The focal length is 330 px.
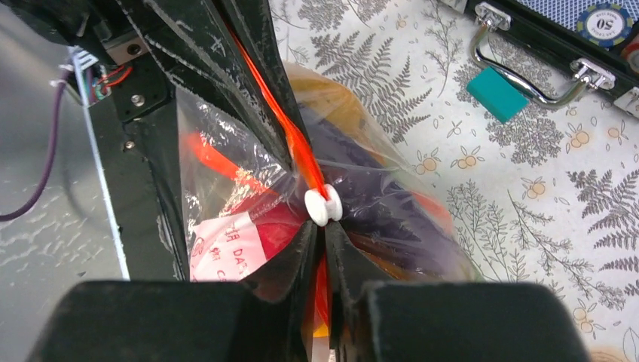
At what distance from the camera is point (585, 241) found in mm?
270

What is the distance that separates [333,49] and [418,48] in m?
0.090

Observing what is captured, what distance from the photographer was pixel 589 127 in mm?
286

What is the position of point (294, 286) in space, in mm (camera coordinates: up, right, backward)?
(-23, -6, -74)

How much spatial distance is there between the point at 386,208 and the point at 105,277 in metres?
0.350

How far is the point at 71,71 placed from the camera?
1.418ft

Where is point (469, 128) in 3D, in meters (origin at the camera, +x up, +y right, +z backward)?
(0.053, 0.139, -0.309)

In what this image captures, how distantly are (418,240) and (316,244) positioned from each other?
51 millimetres

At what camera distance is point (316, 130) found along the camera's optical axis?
6.50 inches

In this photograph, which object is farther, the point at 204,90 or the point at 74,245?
the point at 74,245

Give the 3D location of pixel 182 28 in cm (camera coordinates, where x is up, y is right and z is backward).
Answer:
(5.0, -4.5, -10.4)

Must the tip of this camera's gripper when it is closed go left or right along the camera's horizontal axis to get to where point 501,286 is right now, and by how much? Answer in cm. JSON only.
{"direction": "right", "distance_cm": 1.9}

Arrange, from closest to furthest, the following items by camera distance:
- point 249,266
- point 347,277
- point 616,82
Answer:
point 347,277
point 249,266
point 616,82

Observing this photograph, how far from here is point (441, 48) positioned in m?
0.330

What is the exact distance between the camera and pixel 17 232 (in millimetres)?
396

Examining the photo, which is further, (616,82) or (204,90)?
(616,82)

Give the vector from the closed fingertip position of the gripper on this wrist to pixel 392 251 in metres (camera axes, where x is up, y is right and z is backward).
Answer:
(-0.013, 0.033, -0.002)

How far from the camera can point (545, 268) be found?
0.273m

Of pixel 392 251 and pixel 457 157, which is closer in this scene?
pixel 392 251

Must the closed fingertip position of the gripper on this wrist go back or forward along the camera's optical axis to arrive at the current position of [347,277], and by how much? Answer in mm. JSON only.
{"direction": "back", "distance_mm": 69}

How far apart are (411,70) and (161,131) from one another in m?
0.289

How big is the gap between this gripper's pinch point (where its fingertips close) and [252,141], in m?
0.051

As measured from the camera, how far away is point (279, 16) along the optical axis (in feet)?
1.248

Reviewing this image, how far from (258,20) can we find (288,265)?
8.2 centimetres

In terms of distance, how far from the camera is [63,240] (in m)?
0.379

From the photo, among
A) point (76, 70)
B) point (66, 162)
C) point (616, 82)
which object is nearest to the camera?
point (616, 82)

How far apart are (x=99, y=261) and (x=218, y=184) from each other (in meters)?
0.298
